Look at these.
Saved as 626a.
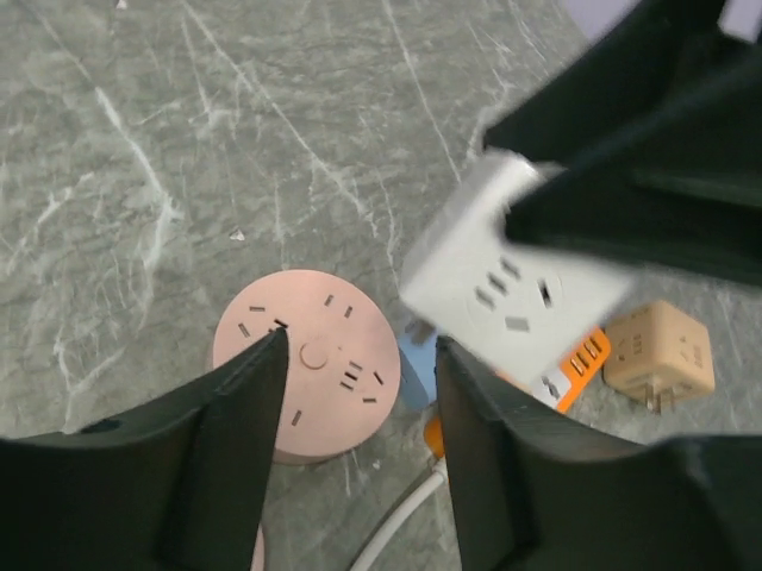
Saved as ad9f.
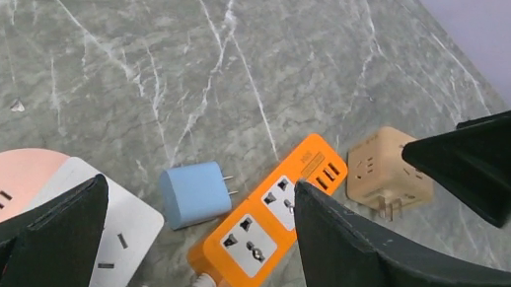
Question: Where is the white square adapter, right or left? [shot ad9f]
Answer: left

